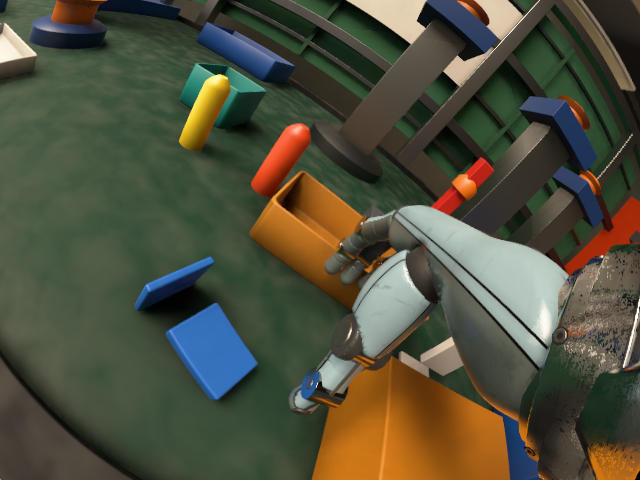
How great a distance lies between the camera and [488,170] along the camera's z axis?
348mm

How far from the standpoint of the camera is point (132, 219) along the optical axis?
0.654ft

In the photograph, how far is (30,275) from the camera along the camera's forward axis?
10.8cm

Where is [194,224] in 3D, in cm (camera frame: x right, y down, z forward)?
(-12.3, -1.5, 24.4)

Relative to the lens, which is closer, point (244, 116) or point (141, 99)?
point (141, 99)

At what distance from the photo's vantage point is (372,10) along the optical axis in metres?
1.22

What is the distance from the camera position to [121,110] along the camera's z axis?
0.28 meters

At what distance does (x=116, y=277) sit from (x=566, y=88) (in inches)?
97.18

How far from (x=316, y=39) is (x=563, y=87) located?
6.032 ft

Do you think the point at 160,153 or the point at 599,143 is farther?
the point at 599,143

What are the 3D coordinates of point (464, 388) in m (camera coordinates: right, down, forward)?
(0.222, 0.228, 0.330)

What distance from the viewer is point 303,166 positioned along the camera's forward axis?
49.6cm

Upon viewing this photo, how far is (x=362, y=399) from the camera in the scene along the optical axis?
0.17 meters

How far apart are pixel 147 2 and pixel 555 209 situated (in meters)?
1.79

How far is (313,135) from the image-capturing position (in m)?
0.64

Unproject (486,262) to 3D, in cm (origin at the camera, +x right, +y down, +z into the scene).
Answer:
(4.7, 0.6, 6.5)

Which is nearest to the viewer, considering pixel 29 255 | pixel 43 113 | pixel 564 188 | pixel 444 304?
pixel 444 304

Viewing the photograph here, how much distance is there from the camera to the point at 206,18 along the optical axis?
1359mm

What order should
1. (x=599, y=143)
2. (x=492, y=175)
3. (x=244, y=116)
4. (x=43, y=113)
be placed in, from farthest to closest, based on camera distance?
1. (x=599, y=143)
2. (x=492, y=175)
3. (x=244, y=116)
4. (x=43, y=113)

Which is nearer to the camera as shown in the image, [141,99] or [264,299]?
[264,299]

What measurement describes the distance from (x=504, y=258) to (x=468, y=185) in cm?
35.9

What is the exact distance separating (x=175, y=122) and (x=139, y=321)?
309 mm

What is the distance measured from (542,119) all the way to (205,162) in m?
0.73
